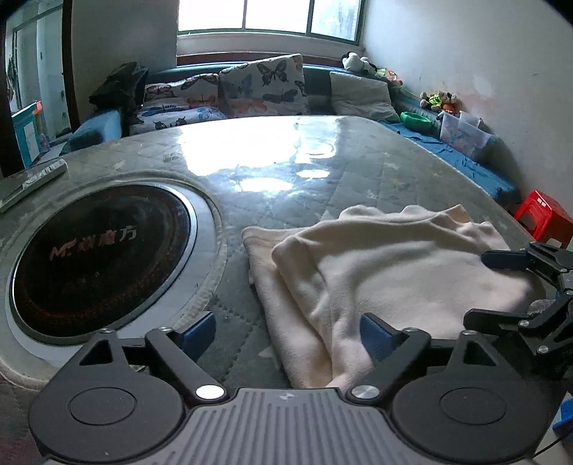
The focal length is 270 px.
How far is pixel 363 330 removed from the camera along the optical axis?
5.23 inches

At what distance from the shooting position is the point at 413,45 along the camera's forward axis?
1.75 meters

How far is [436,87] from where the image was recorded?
5.771 feet

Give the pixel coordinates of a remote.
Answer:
(29, 182)

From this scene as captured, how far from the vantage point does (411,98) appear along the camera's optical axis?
1923 millimetres

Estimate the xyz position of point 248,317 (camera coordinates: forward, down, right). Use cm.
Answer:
(18.1, 4.6, -2.8)

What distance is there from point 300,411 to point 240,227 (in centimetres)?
21.0

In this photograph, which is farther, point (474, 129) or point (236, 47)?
point (236, 47)

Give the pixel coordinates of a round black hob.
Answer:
(97, 254)

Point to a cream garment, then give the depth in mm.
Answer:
[394,272], 202 mm

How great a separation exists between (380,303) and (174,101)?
1.70m

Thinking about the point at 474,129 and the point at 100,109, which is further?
the point at 474,129

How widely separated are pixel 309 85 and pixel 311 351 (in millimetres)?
2105

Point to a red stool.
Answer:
(544, 218)

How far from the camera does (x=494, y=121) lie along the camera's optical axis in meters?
1.40

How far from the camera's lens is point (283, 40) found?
2015 millimetres

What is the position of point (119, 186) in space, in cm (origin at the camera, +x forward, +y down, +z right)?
(29.9, -8.8, -22.6)

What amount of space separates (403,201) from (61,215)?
0.45 metres

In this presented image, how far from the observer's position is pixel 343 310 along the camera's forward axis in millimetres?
162

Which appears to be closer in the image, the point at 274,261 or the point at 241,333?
the point at 241,333

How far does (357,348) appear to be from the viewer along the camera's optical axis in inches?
5.59
